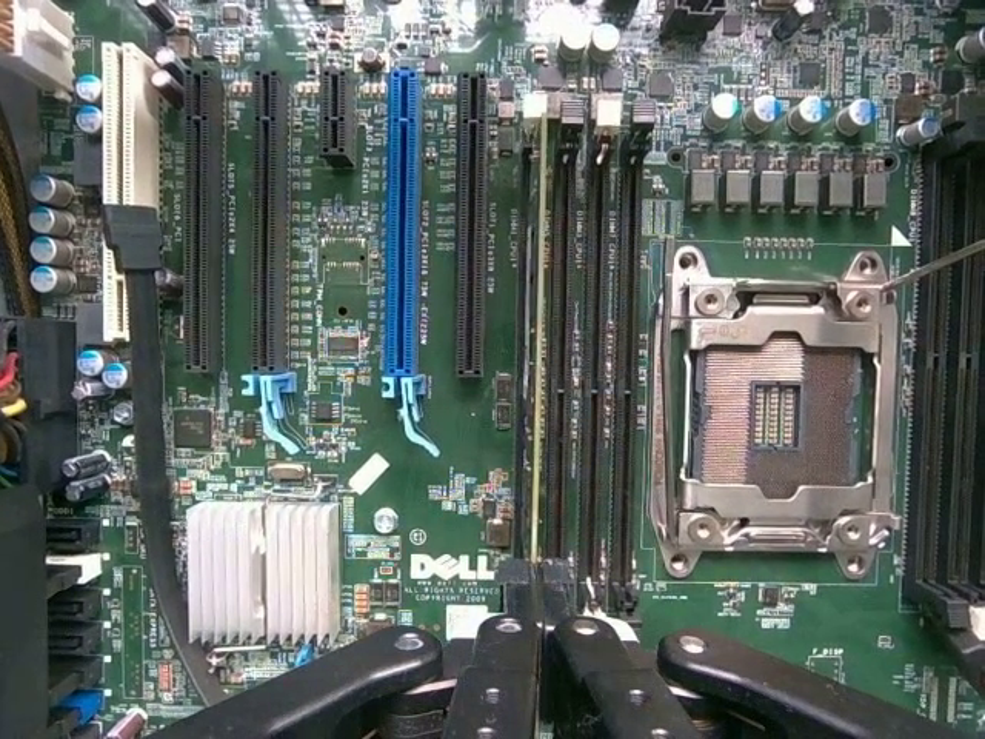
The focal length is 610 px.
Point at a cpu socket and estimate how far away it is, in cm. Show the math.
Location: (774, 404)
Edges: (773, 549), (776, 280)
Size in pixels = sqrt((776 - 773)**2 + (549 - 280)**2) = 269 px
Actual size ~ 8.3 cm
Depth = focal length * actual size / size in pixels = 610 * 8.3 / 269 = 18.8 cm
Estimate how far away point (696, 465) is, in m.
0.188
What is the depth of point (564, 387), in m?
0.188
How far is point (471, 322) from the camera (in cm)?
18.6
